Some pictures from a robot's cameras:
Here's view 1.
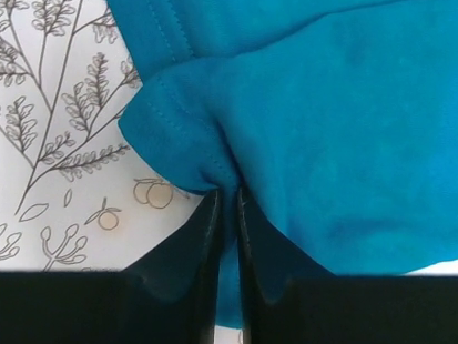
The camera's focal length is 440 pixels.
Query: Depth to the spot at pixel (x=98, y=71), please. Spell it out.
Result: One hundred forty millimetres.
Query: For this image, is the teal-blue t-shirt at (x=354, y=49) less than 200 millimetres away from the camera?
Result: Yep.
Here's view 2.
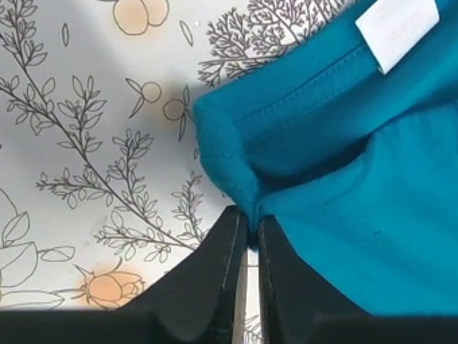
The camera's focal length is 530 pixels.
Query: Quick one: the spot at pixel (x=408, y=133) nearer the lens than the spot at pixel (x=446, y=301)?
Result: Yep.
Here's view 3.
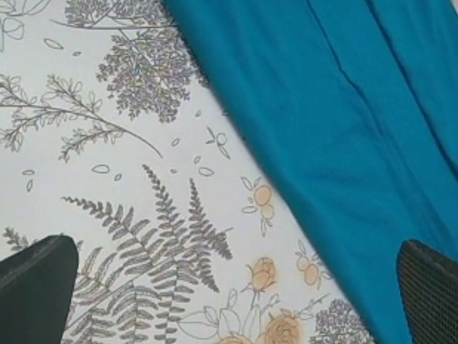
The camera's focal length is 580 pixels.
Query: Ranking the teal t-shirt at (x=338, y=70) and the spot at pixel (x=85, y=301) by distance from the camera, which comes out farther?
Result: The teal t-shirt at (x=338, y=70).
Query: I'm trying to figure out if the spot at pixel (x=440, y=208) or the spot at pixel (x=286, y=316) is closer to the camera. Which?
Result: The spot at pixel (x=286, y=316).
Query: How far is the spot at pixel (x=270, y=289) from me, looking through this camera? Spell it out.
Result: Three hundred twenty-eight millimetres.
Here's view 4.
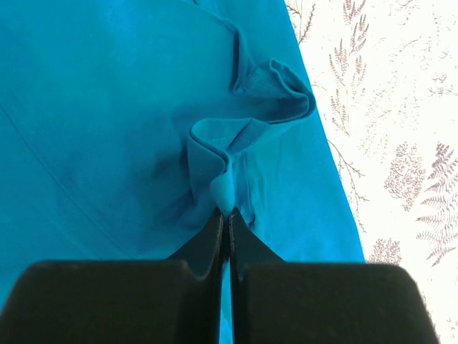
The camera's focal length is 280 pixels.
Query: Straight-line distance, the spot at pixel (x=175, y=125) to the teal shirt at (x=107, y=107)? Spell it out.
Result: Thirty-five millimetres.
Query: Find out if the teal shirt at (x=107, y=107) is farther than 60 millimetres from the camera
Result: Yep.
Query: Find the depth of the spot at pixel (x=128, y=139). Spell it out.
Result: One hundred forty-eight millimetres.
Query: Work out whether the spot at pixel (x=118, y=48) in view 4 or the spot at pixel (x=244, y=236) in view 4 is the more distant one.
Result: The spot at pixel (x=118, y=48) in view 4.
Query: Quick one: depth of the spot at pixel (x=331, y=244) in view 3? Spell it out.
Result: Three hundred fifty-two millimetres.
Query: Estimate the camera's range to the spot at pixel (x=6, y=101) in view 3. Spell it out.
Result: Two hundred forty-four millimetres.
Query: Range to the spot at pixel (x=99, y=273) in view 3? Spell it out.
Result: Two hundred sixty-five millimetres.
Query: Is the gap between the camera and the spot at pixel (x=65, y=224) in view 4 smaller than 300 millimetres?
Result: Yep.
